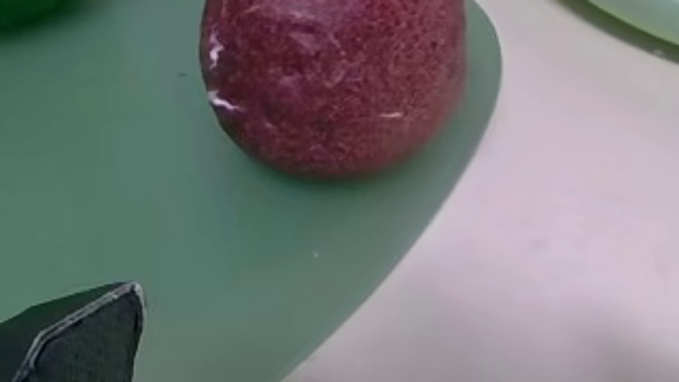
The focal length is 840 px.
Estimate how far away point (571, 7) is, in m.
0.25
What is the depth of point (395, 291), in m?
0.17
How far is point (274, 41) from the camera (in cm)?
16.7
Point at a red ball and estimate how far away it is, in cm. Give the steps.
Position in the image: (334, 62)
Edge pixels: (199, 53), (464, 31)
Span in the image = sqrt((464 - 199)**2 + (53 - 31)**2) = 266 px
True span ~ 5.7 cm
Distance from the camera = focal length * true span / span in the image = 840 * 5.7 / 266 = 18.0 cm
